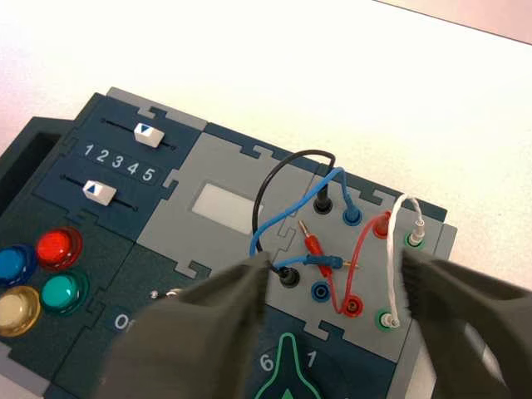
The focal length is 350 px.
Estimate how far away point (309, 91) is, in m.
0.397
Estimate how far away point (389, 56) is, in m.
0.408
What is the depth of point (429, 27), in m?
0.420
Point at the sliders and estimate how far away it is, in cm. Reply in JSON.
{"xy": [149, 136], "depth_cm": 26.9}
